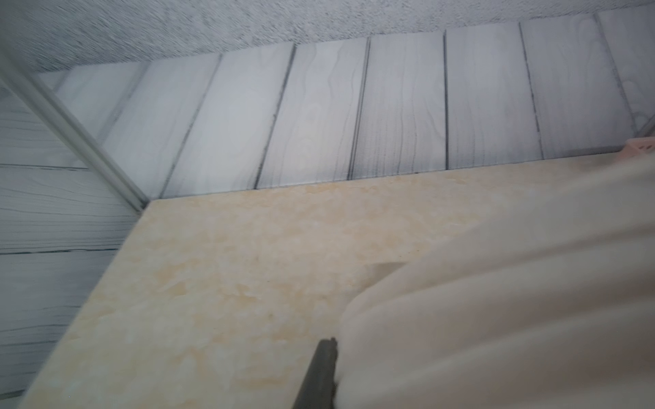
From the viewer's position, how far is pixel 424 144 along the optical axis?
0.464m

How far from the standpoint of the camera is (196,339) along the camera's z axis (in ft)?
0.993

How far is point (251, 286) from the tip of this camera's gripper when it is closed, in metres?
0.287

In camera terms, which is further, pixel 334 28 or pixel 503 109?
pixel 334 28

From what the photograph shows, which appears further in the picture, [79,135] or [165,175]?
[165,175]

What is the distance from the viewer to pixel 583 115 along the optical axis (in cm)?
42.2

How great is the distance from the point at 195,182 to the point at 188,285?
21.6 cm

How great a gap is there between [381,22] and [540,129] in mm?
371

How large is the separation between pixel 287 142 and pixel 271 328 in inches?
13.02

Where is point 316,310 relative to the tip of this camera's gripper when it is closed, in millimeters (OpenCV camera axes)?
(-27, 73, 228)

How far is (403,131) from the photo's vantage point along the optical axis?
46.6 centimetres

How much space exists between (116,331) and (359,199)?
0.411 meters

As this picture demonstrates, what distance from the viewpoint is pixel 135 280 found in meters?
0.362

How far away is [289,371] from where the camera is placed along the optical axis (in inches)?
10.95

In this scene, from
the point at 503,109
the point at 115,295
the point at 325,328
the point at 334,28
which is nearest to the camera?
the point at 325,328

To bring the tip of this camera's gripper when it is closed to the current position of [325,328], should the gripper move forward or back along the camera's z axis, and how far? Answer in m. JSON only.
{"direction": "forward", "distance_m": 0.212}

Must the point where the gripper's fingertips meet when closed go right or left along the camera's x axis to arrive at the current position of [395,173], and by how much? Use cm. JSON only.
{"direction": "right", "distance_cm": 12.5}

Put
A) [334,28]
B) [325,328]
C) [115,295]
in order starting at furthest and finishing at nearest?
1. [334,28]
2. [115,295]
3. [325,328]

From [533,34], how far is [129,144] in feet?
2.852

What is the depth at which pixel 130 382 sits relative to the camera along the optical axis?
0.276 metres

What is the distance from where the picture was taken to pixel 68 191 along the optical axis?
40.2 cm

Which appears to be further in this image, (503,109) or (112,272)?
(503,109)

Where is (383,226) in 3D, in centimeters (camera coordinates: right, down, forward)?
(8.6, 1.6, 40.4)

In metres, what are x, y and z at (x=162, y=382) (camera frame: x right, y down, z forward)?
(-0.209, 0.186, 0.275)

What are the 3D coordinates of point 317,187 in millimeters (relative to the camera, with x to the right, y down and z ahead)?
(-34, -54, 460)

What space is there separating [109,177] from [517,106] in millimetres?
781

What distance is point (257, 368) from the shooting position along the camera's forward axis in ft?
0.921
